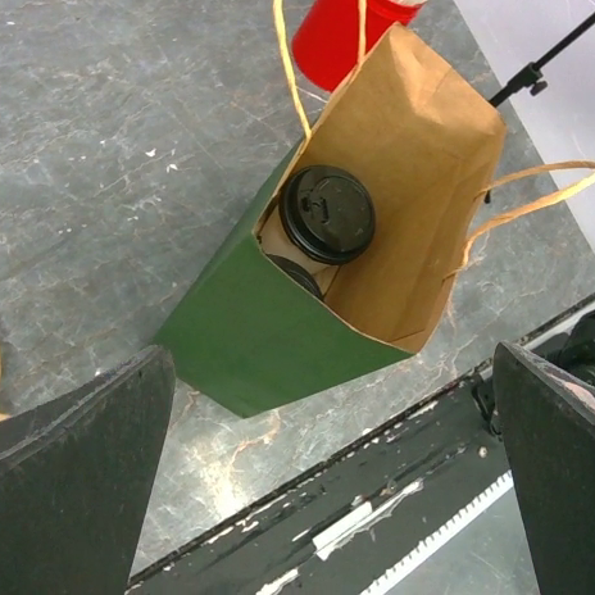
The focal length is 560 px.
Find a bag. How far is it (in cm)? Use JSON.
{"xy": [267, 345], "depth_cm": 35.5}
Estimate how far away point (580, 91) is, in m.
0.84
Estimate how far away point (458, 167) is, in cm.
44.0
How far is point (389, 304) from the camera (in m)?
0.38
